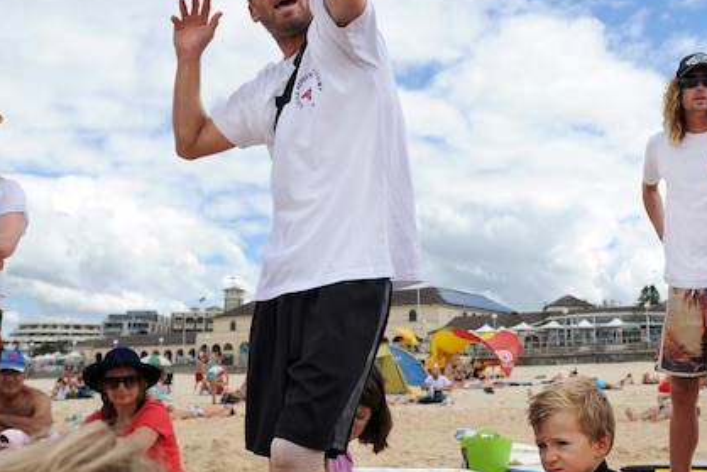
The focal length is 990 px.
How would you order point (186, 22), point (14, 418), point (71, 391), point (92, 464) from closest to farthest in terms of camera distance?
point (92, 464) < point (186, 22) < point (14, 418) < point (71, 391)

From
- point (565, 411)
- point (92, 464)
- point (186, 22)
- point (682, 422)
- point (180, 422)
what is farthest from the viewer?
point (180, 422)

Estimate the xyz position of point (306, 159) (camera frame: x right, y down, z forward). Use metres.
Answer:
(-0.15, -0.24, 3.22)

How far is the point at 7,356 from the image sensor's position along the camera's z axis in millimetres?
7341

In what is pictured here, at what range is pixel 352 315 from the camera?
3.05 meters

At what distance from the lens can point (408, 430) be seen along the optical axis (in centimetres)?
1386

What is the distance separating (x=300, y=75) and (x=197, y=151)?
62 centimetres

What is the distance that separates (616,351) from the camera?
157 feet

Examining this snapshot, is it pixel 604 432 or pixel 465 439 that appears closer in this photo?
pixel 604 432

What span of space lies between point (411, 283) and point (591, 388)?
0.68m

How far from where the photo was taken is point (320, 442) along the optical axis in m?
2.98

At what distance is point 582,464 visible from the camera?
10.1ft

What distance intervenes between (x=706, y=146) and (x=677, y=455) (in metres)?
1.68

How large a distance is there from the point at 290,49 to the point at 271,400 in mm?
1245

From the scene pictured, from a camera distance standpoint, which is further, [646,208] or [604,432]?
[646,208]

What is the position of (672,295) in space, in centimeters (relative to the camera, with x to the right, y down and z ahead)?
(176, 33, 538)

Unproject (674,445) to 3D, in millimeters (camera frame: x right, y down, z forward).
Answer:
(1699, 1112, 5155)

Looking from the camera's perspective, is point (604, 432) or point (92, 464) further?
point (604, 432)

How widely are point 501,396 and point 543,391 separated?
20.2 meters

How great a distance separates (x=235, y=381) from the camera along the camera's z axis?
4111cm

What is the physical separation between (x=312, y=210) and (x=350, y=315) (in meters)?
0.36

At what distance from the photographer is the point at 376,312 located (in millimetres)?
3097

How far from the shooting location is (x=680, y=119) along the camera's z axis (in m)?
5.43
